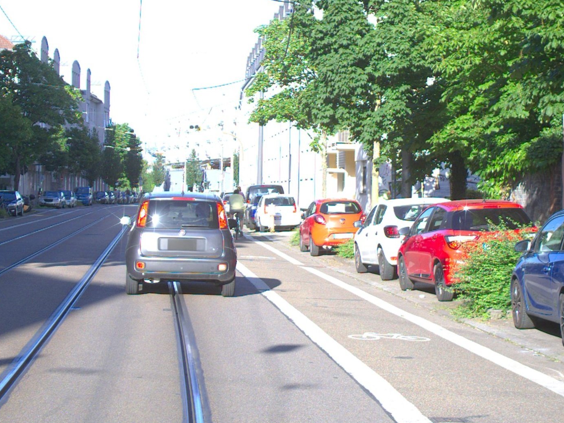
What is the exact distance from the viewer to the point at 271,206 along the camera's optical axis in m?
54.7

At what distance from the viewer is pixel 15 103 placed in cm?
7782

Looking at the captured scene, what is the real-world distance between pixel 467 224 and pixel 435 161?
21.8m

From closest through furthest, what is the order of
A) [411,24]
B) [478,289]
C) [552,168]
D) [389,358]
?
[389,358], [478,289], [552,168], [411,24]

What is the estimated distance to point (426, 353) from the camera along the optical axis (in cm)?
1380

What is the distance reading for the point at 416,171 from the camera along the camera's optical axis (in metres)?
42.7

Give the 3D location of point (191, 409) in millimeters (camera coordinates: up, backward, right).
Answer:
(-1394, -9839, -641)

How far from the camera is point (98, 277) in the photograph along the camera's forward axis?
78.1 feet

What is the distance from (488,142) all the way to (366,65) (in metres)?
5.12

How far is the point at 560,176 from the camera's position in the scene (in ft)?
93.0

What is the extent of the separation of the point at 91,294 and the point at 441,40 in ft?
38.7

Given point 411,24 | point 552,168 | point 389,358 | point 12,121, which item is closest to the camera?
point 389,358

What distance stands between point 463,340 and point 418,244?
7.96 metres

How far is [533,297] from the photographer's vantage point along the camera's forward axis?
53.9ft

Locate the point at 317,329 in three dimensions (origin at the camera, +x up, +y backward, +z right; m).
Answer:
(-1.34, -15.83, 0.40)

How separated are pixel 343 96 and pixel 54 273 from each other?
34.6 ft

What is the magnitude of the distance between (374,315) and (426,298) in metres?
3.67

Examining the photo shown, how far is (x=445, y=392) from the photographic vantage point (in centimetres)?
1104

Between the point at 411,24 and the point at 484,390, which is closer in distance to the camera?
the point at 484,390

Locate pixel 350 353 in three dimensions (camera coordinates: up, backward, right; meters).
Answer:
(-1.36, -13.52, 0.67)

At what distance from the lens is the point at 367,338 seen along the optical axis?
1513cm

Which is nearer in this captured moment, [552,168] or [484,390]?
[484,390]

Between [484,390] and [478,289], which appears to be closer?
[484,390]
